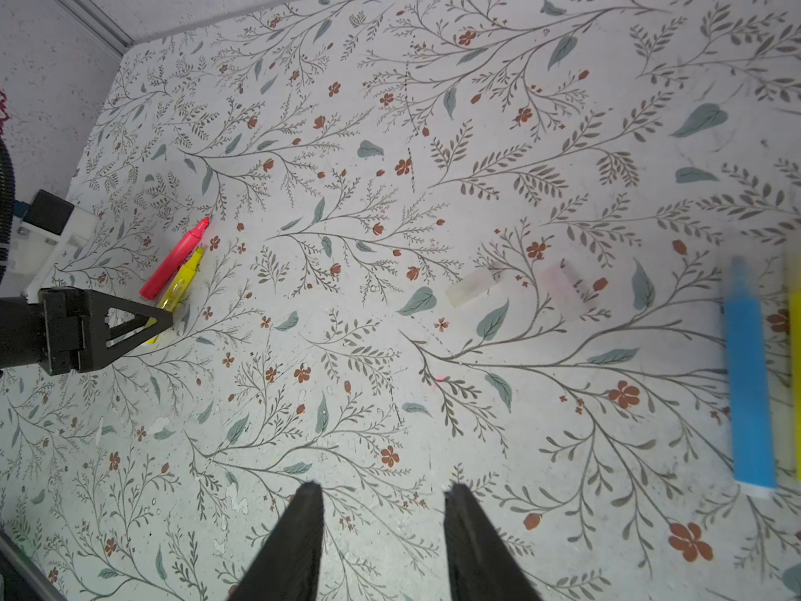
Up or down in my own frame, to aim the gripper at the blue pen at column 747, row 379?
down
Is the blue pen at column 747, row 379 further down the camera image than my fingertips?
no
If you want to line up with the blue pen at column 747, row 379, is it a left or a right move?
right
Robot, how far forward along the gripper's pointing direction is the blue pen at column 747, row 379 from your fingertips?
0.089 m
